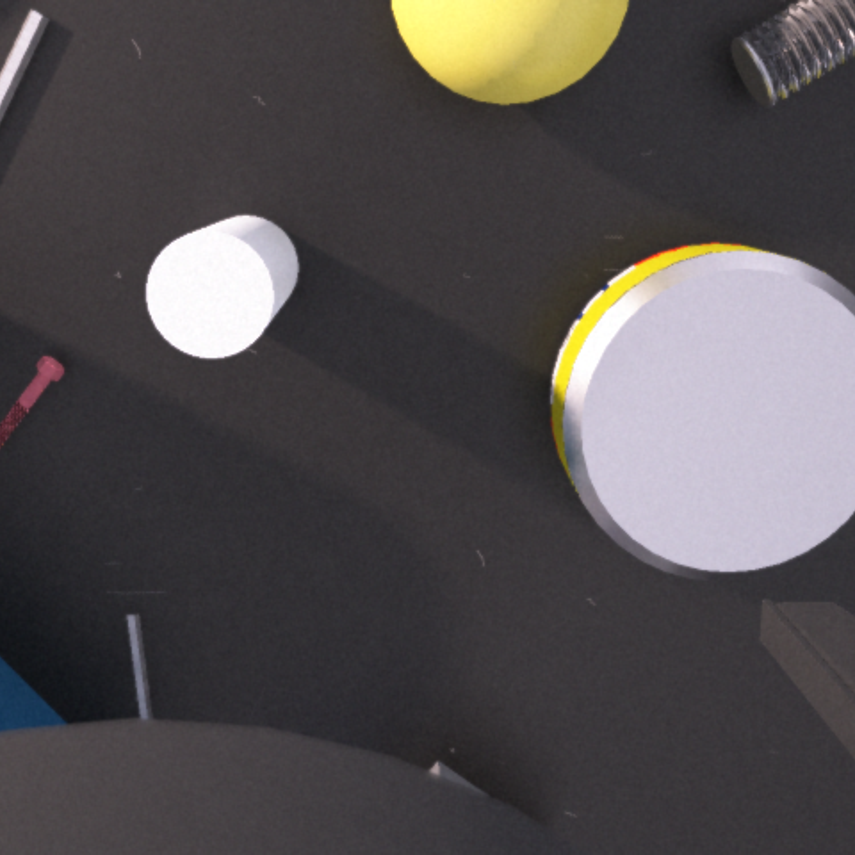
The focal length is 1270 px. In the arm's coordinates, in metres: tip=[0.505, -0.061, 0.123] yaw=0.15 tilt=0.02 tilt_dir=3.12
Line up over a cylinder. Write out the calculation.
Cylinder: pixel (221, 285)
Going straight down, the gripper lands at: (350, 355)
Offset right in the picture ≈ -0.024 m
Offset up in the picture ≈ 0.026 m
Picture right, in the arm's axes = (cos(yaw), sin(yaw)) = (cos(0.15), sin(0.15)) = (0.989, 0.149)
Picture up, in the arm's axes = (-sin(yaw), cos(yaw)) = (-0.149, 0.989)
Move = offset right * picture right + offset up * picture up = -0.024 * (0.989, 0.149) + 0.026 * (-0.149, 0.989) = (-0.028, 0.022) m
Target = tip + move = (0.505, -0.061) + (-0.028, 0.022) = (0.477, -0.039) m
Length of the move = sqrt((-0.028)^2 + 0.022^2) = 0.036 m
Lined up to begin with (within 0.02 m)? 0.036 >= 0.02, so no
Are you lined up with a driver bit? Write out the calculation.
Driver bit: pixel (138, 665)
Going straight down, the gripper lands at: (350, 355)
Offset right in the picture ≈ -0.062 m
Offset up in the picture ≈ -0.089 m
Picture right, in the arm's axes = (cos(yaw), sin(yaw)) = (cos(0.15), sin(0.15)) = (0.989, 0.149)
Picture up, in the arm's axes = (-sin(yaw), cos(yaw)) = (-0.149, 0.989)
Move = offset right * picture right + offset up * picture up = -0.062 * (0.989, 0.149) + (-0.089) * (-0.149, 0.989) = (-0.048, -0.097) m
Target = tip + move = (0.505, -0.061) + (-0.048, -0.097) = (0.457, -0.158) m
Length of the move = sqrt((-0.048)^2 + (-0.097)^2) = 0.108 m
Lined up (within 0.02 m)? 0.108 >= 0.02, so no
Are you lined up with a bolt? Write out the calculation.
Bolt: pixel (25, 401)
Going straight down, the gripper lands at: (350, 355)
Offset right in the picture ≈ -0.088 m
Offset up in the picture ≈ -0.011 m
Picture right, in the arm's axes = (cos(yaw), sin(yaw)) = (cos(0.15), sin(0.15)) = (0.989, 0.149)
Picture up, in the arm's axes = (-sin(yaw), cos(yaw)) = (-0.149, 0.989)
Move = offset right * picture right + offset up * picture up = -0.088 * (0.989, 0.149) + (-0.011) * (-0.149, 0.989) = (-0.085, -0.024) m
Target = tip + move = (0.505, -0.061) + (-0.085, -0.024) = (0.420, -0.085) m
Length of the move = sqrt((-0.085)^2 + (-0.024)^2) = 0.088 m
Lined up (within 0.02 m)? 0.088 >= 0.02, so no
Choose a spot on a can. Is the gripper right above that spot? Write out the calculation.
Can: pixel (725, 410)
Going straight down, the gripper lands at: (350, 355)
Offset right in the picture ≈ 0.095 m
Offset up in the picture ≈ -0.009 m
Picture right, in the arm's axes = (cos(yaw), sin(yaw)) = (cos(0.15), sin(0.15)) = (0.989, 0.149)
Picture up, in the arm's axes = (-sin(yaw), cos(yaw)) = (-0.149, 0.989)
Move = offset right * picture right + offset up * picture up = 0.095 * (0.989, 0.149) + (-0.009) * (-0.149, 0.989) = (0.095, 0.005) m
Target = tip + move = (0.505, -0.061) + (0.095, 0.005) = (0.600, -0.056) m
Length of the move = sqrt(0.095^2 + 0.005^2) = 0.095 m
Lined up (within 0.02 m)? 0.095 >= 0.02, so no
